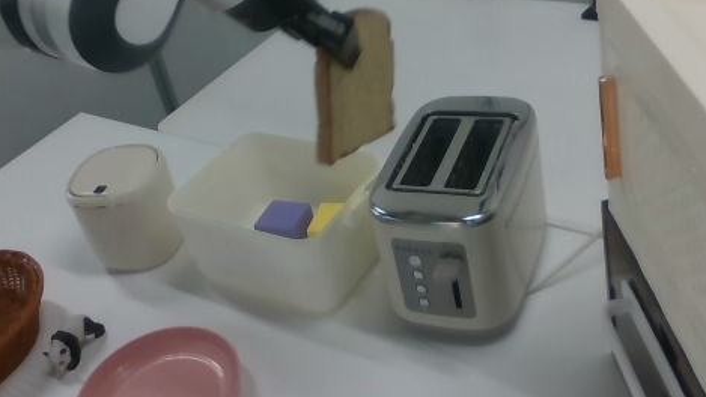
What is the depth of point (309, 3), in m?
0.792
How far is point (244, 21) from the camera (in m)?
0.783
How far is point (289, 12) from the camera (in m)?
0.782
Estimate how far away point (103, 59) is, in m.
0.651
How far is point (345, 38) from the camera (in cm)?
81.7
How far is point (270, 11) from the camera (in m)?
0.771
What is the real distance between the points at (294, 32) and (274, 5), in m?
0.053
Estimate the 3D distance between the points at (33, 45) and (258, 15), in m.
0.187
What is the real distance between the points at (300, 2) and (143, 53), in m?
0.175
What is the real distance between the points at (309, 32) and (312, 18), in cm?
2.9
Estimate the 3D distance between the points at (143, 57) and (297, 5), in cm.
16.9
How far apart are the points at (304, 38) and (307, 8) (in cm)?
4.4
